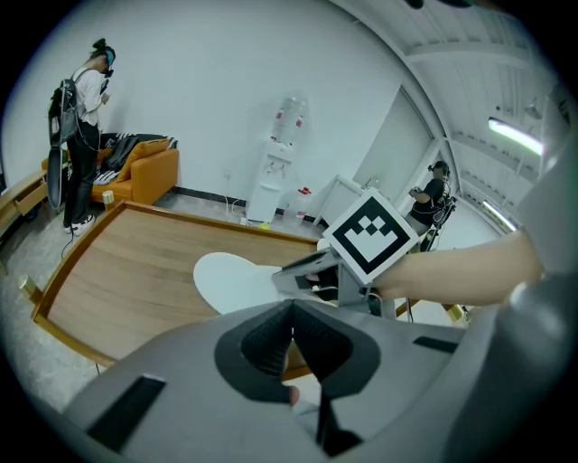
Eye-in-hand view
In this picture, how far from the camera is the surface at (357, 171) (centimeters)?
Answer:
The camera is 174.9cm from the surface at (357, 171).
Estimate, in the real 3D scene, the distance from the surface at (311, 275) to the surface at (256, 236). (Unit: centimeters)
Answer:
The distance is about 19.9cm.
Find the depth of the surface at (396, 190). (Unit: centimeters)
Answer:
I'd estimate 221.5cm.
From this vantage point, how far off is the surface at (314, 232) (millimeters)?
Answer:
1899mm or so.
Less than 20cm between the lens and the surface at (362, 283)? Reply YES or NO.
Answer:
YES
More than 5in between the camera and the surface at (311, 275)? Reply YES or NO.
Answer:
YES
